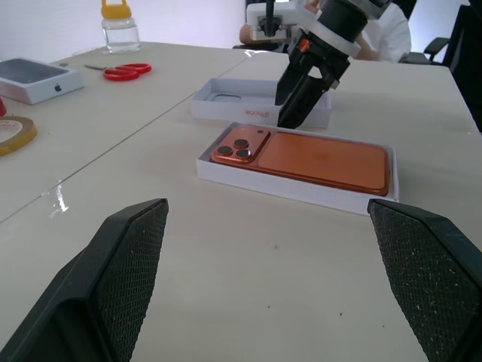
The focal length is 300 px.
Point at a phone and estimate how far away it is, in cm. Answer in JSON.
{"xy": [347, 165], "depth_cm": 26.3}
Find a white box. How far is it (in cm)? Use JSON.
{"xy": [345, 200], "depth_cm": 24.0}
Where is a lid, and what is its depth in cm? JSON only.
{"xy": [114, 10], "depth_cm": 65.9}
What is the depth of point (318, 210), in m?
0.247
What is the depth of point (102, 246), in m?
0.066
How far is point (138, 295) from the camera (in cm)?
7.5
